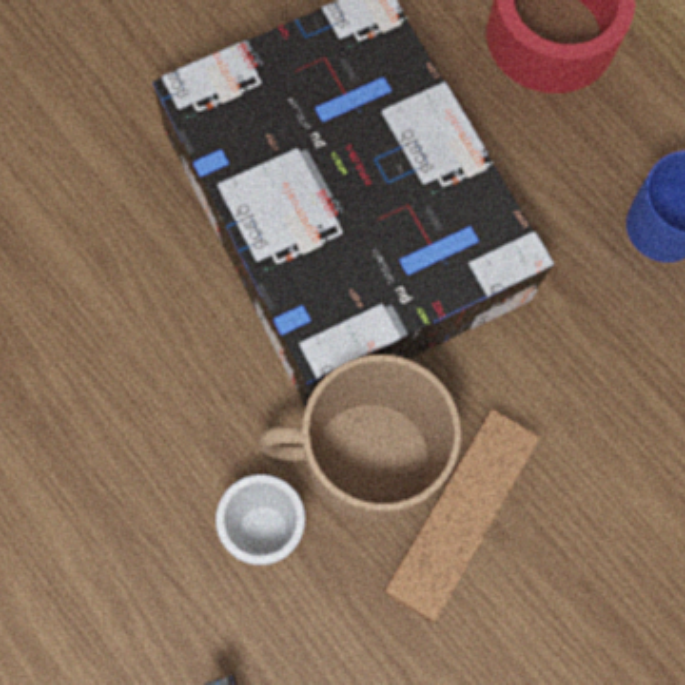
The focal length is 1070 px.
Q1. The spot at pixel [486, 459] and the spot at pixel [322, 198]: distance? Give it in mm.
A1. Roughly 200 mm

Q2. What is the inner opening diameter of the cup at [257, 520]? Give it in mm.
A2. Roughly 45 mm

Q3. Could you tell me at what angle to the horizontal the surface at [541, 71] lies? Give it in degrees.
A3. Roughly 90°

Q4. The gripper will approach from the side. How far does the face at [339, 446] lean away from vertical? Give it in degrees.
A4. Roughly 90°

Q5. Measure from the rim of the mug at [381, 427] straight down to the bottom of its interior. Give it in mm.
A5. Roughly 97 mm

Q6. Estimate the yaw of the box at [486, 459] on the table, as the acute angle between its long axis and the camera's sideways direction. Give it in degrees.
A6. Roughly 59°

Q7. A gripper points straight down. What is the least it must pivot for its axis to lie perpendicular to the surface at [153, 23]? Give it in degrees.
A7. Roughly 0°

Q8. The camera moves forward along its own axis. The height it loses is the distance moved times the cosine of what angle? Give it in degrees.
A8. Roughly 17°

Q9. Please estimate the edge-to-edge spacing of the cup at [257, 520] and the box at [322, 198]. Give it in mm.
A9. Roughly 60 mm

